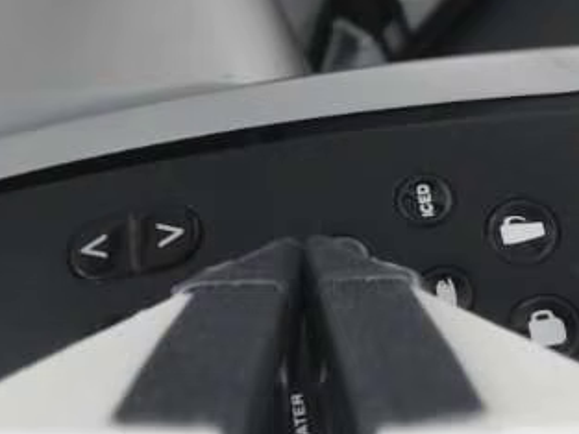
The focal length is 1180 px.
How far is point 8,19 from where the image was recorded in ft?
0.73

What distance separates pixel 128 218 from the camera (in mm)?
187

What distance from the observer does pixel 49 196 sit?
0.19m

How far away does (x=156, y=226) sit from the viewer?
0.609 ft

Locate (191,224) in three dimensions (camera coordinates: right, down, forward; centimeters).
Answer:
(-1.5, 0.1, 18.5)

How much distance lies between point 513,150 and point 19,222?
8.0 centimetres

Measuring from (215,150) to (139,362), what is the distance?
112 mm

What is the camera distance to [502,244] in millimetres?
176

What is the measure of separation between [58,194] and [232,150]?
0.03 meters

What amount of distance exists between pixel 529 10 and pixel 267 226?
1.070 ft

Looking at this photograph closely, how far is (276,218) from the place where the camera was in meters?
0.18

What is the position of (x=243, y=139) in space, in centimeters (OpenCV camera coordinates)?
(-0.7, -1.3, 19.2)

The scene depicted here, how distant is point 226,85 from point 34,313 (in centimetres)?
5.4

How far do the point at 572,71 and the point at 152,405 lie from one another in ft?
0.43

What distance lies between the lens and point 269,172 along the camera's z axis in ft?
0.61

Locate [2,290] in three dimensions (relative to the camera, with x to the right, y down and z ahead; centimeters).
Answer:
(-4.5, 1.2, 18.8)

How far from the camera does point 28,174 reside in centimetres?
19.7

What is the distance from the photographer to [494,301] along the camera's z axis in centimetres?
17.3
